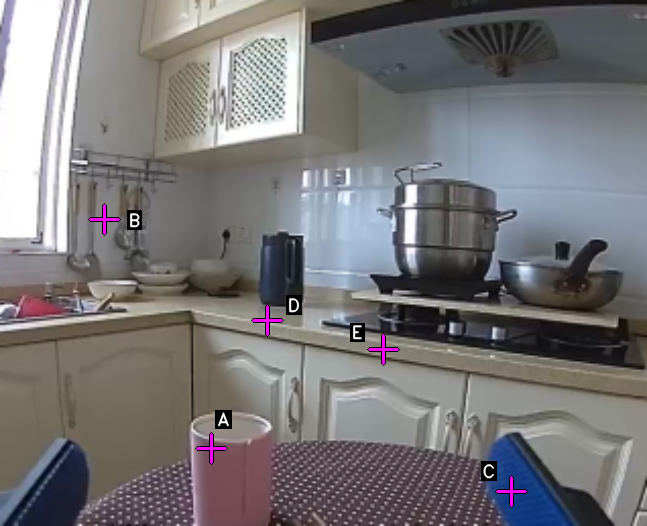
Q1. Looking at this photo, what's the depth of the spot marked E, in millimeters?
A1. 1029

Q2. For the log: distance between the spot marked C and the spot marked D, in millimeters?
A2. 1182

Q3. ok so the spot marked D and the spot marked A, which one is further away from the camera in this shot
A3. spot marked D

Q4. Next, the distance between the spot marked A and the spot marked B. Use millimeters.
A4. 1525

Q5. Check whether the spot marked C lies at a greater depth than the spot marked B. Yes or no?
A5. No

